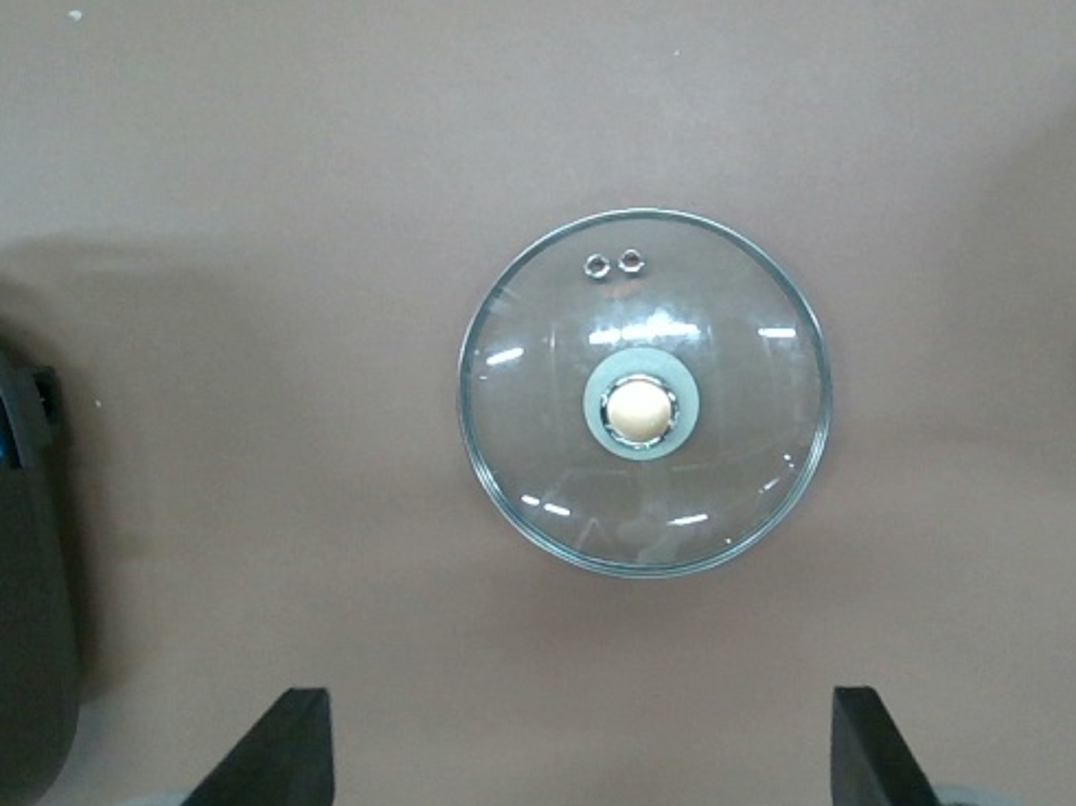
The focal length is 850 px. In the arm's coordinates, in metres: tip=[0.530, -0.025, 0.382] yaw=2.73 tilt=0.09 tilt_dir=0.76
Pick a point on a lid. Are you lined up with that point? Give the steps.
Lid: pixel (647, 377)
Spot straight below the gripper: (639, 399)
Offset right in the picture: about 0.005 m
Offset up in the picture: about 0.010 m
Picture right, in the arm's axes = (cos(yaw), sin(yaw)) = (cos(2.73), sin(2.73)) = (-0.916, 0.400)
Picture up, in the arm's axes = (-sin(yaw), cos(yaw)) = (-0.400, -0.916)
Move = offset right * picture right + offset up * picture up = 0.005 * (-0.916, 0.400) + 0.010 * (-0.400, -0.916) = (-0.009, -0.007) m
Goal = tip + move = (0.530, -0.025) + (-0.009, -0.007) = (0.521, -0.032) m
Distance to move = sqrt((-0.009)^2 + (-0.007)^2) = 0.011 m
Lined up (within 0.02 m)? 0.011 < 0.02, so yes
